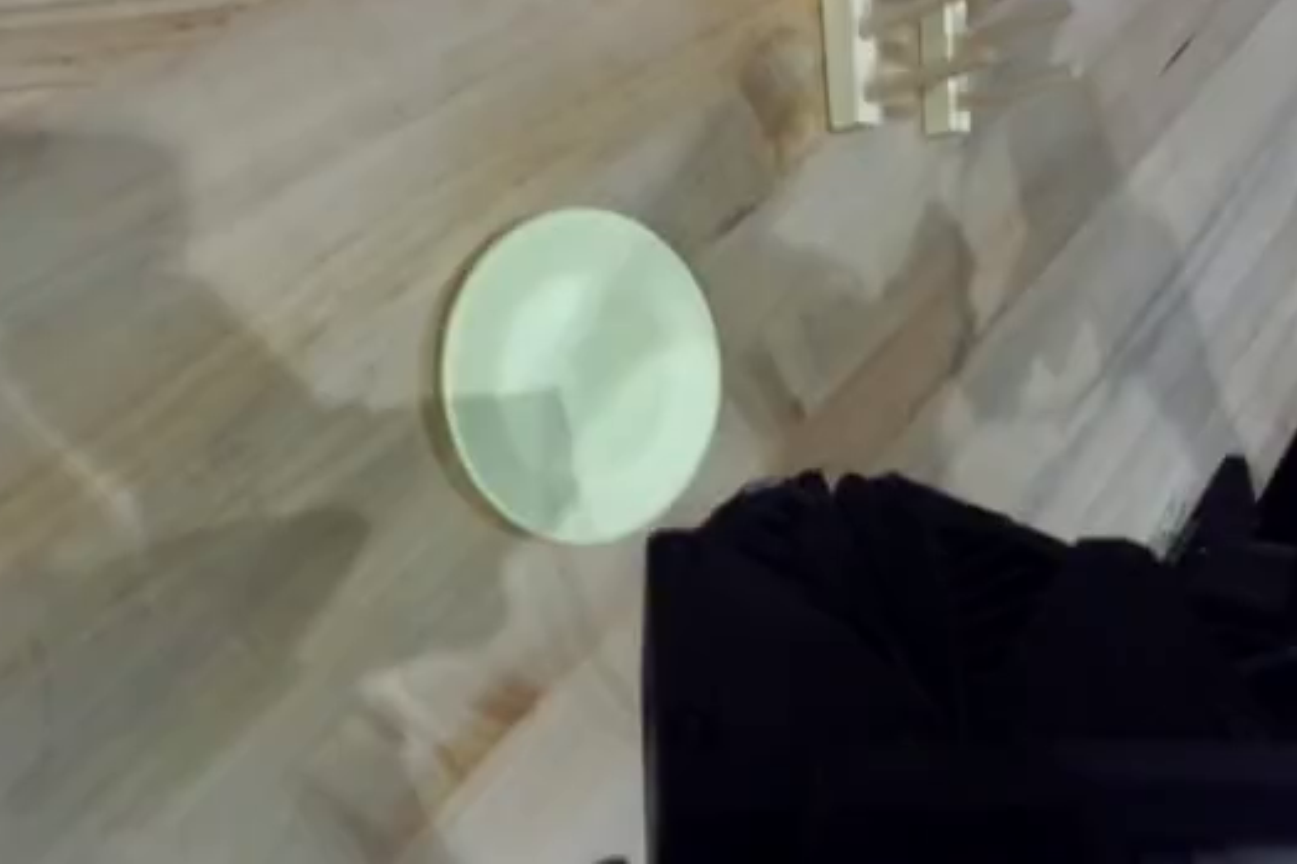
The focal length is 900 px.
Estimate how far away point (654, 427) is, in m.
0.334
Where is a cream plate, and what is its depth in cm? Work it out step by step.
Location: (577, 367)
Endpoints: (580, 209), (580, 543)
Apparent size = 543 - 209 = 334 px
Actual size ≈ 11.5 cm
Distance from the camera = focal length · actual size / apparent size = 900 · 11.5 / 334 = 31.0 cm
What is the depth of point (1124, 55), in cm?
53.7
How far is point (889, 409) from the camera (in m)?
0.425
